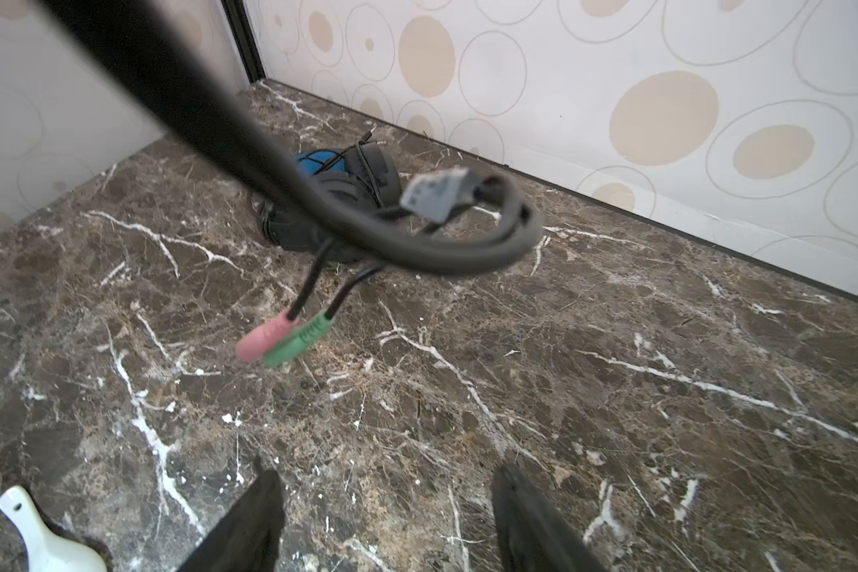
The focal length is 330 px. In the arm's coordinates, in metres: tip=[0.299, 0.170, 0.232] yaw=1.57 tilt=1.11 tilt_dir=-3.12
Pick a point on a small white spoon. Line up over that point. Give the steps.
Small white spoon: at (65, 565)
Spot straight below the gripper: (401, 532)
Offset right in the picture: about -0.261 m
Offset up in the picture: about -0.017 m
Picture right, in the arm's axes = (cos(yaw), sin(yaw)) = (cos(1.57), sin(1.57)) = (0.001, 1.000)
Picture up, in the arm's axes = (-sin(yaw), cos(yaw)) = (-1.000, 0.001)
Move = offset right * picture right + offset up * picture up = -0.261 * (0.001, 1.000) + (-0.017) * (-1.000, 0.001) = (0.017, -0.261) m
Goal = tip + move = (0.299, 0.170) + (0.017, -0.261) = (0.316, -0.091) m
Distance to move = sqrt(0.017^2 + (-0.261)^2) = 0.262 m
Lined up to begin with (within 0.02 m)? 0.262 >= 0.02, so no
